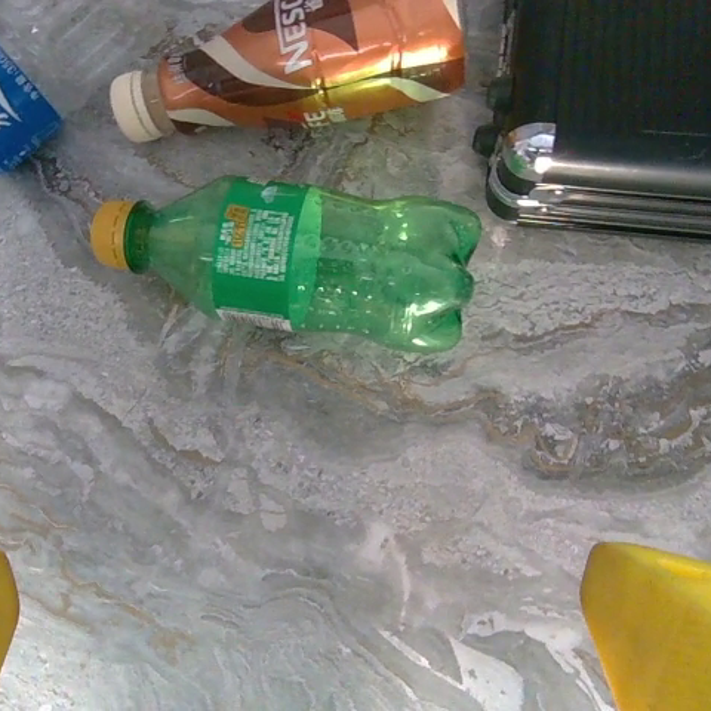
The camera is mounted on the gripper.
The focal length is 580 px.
Robot, how far forward along the tool axis is the brown bottle seen at (292, 67) from your fingertips? I need it in cm. -> 20.4 centimetres
Before approaching the green bottle seen at (322, 267), how far must I move horizontally and vertically to be lined up? I need it in cm. -> Right 1.0 centimetres, up 0.9 centimetres
Operator question: how far should I jog the arm left/right and up/down to center on the brown bottle seen at (292, 67)? I need it in cm. -> Left 0.1 centimetres, up 7.9 centimetres
Looking down the gripper's axis, how far ahead of the tips is the green bottle seen at (322, 267)? I need it in cm. -> 14.3 centimetres
